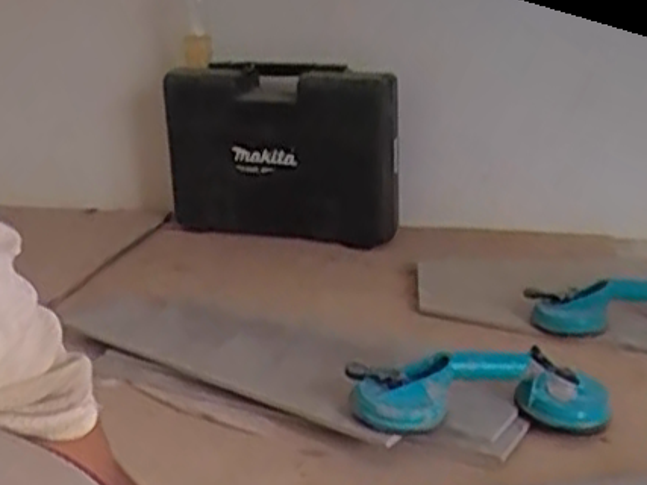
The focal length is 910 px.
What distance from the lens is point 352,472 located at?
1.062m

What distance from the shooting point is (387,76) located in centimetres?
175.6

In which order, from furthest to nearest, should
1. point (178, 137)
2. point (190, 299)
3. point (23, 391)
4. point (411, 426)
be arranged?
1. point (178, 137)
2. point (190, 299)
3. point (411, 426)
4. point (23, 391)

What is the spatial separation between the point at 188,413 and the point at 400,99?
84.7cm

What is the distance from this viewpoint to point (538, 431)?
1125 millimetres

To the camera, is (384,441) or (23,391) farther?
(384,441)

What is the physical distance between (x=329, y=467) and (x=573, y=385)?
30.6cm

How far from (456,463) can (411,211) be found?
2.665 feet

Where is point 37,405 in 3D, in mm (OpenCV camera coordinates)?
(-91, 52, 287)

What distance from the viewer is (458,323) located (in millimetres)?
1460

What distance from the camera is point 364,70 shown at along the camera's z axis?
1.731 m

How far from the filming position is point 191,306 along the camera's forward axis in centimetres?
173.8

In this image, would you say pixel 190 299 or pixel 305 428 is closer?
pixel 305 428

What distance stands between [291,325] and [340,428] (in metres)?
0.492

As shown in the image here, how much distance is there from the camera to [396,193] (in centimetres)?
182.0

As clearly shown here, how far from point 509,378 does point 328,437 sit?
23.6 centimetres

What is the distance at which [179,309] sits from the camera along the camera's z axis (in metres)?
1.751

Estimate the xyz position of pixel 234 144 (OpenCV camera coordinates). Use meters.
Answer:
(-0.183, -0.200, 1.864)

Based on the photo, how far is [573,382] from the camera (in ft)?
3.609

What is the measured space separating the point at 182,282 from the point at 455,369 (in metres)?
0.841

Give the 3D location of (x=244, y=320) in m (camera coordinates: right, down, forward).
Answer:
(-0.141, 0.139, 1.624)

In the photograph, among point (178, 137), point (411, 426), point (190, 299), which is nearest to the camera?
point (411, 426)

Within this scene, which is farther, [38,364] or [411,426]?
[411,426]
